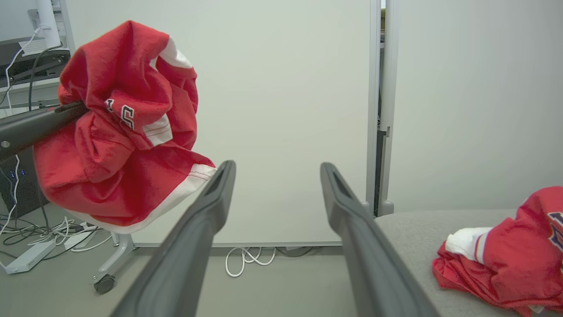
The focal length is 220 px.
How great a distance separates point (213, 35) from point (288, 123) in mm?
355

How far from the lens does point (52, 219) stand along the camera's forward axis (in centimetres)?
131.2

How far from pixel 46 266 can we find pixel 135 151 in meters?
1.25

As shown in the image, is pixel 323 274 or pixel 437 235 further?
pixel 323 274

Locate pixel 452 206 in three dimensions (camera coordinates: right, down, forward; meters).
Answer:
(0.615, 0.172, 0.746)

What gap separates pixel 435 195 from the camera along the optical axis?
74.0 cm

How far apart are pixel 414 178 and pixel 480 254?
20.32 inches

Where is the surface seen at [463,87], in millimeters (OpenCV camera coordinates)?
(557, -212, 626)

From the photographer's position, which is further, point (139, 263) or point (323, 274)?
point (139, 263)

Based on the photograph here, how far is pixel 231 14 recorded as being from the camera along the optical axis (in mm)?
634

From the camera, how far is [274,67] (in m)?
0.67

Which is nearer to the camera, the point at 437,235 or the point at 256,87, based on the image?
the point at 437,235

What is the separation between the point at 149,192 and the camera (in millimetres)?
209

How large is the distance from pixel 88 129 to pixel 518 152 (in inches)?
41.62

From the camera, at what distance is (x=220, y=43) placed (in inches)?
26.01

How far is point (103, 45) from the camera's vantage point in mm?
143

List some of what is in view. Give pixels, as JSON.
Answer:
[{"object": "white cable", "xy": [246, 258]}]

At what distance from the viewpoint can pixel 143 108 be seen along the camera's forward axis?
6.50 inches
